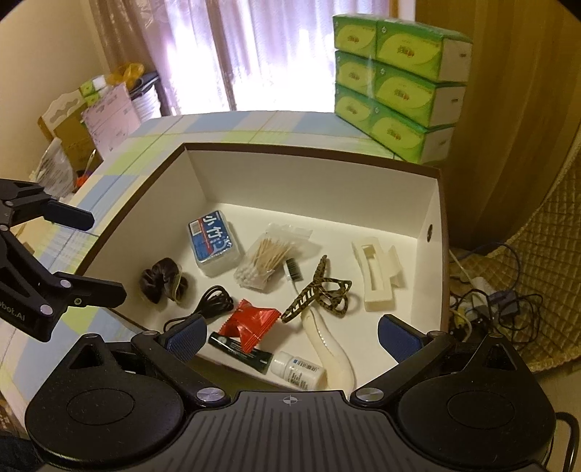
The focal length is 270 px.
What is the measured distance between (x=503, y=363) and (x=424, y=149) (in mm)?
418

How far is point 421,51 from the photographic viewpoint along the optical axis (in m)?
0.280

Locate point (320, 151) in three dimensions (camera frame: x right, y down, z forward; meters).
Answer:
(0.035, -0.115, 0.294)

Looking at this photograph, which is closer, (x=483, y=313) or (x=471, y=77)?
(x=471, y=77)

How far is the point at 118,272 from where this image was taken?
0.918 ft

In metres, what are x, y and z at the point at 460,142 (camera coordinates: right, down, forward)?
(0.417, -0.267, 0.528)

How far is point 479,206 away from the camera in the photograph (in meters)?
0.657

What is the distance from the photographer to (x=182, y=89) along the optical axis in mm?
1407

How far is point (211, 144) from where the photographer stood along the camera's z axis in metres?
0.337

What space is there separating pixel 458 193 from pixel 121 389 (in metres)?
0.814

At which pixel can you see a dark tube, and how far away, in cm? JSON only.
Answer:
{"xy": [240, 350], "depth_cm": 26.2}

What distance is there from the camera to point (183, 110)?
154.4 cm

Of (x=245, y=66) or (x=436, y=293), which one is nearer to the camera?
(x=436, y=293)

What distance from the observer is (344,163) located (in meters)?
0.292

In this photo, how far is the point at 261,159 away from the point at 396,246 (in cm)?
20.8

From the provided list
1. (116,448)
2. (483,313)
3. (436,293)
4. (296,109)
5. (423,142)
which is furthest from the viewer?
(296,109)

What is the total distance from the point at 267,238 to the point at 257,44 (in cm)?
135.2

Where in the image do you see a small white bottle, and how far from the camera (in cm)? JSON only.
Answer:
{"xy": [301, 370], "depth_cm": 23.5}

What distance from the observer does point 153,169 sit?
53.0 centimetres
